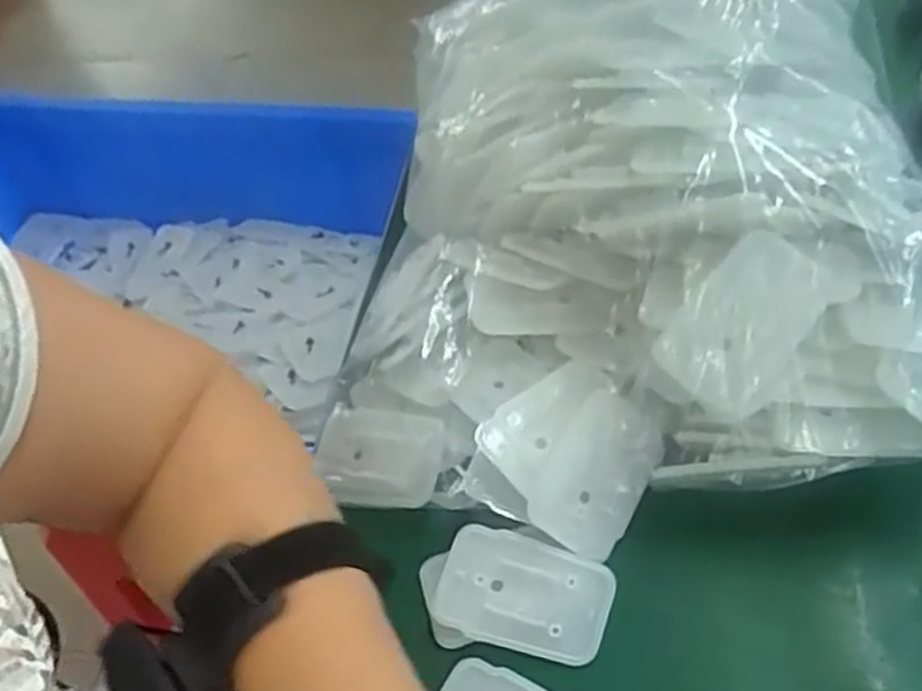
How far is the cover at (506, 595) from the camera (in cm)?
33.6
